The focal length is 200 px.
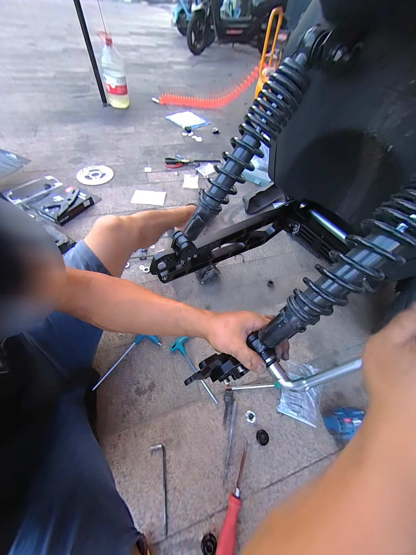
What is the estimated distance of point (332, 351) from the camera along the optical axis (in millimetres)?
619

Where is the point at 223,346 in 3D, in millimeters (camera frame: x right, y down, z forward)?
(21, 97, 274)

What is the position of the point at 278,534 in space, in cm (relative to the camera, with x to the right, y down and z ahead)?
(5.3, 19.2, 14.7)

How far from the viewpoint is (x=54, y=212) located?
0.78 meters

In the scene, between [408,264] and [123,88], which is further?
[123,88]

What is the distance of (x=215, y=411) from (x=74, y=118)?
6.001 ft

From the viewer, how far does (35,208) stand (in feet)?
2.54

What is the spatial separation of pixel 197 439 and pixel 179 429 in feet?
0.16

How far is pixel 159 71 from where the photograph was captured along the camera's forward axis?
74.53 inches

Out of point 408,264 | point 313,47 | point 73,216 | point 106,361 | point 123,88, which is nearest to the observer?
point 313,47

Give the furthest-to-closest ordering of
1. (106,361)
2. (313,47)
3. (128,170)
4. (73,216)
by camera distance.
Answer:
(128,170) → (73,216) → (106,361) → (313,47)

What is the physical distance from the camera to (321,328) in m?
0.65

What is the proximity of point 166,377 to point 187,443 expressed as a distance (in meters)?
0.16

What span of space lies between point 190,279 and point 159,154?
0.89 metres

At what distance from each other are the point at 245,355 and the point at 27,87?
2406 mm

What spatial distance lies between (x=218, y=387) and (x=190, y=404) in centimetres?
8.4

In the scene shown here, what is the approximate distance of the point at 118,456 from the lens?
44.7 centimetres

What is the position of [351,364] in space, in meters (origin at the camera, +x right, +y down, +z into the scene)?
(0.160, 0.098, 0.220)

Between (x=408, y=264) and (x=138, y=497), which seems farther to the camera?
(x=138, y=497)

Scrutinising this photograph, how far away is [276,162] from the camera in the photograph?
0.39 m

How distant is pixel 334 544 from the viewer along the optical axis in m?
0.13

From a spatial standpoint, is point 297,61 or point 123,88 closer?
point 297,61

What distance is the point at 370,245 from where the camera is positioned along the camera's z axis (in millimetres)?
194
